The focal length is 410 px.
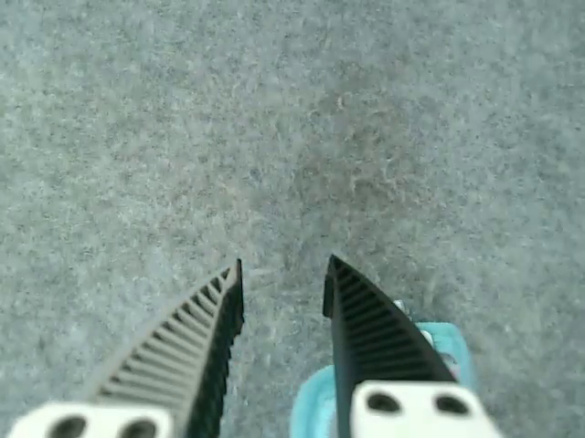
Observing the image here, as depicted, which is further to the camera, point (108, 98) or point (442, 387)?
point (108, 98)

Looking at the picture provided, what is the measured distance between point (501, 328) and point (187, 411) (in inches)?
8.31

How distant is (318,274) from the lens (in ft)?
0.745

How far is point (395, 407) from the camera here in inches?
2.75

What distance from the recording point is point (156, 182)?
22.3 cm

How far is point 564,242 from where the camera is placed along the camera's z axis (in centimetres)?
23.9

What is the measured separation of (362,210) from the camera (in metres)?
0.231

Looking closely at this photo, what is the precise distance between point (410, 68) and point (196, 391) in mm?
217

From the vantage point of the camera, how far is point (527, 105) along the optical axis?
0.242 metres

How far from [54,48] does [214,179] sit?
11.1 centimetres

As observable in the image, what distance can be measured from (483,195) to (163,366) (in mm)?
208

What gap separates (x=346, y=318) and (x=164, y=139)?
165 mm

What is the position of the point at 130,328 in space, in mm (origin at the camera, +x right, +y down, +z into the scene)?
(-84, 54, 219)

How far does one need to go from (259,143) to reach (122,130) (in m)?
0.074

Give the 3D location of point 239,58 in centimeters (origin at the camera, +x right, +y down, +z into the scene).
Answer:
(-2.7, -9.2, 23.0)

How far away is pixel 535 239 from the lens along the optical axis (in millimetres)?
238

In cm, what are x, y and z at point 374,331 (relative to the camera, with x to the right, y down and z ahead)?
(1.9, 2.4, 9.3)

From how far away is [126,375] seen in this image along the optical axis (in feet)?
0.278

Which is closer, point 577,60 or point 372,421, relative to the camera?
point 372,421

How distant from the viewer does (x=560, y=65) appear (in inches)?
9.63

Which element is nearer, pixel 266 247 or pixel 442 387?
pixel 442 387
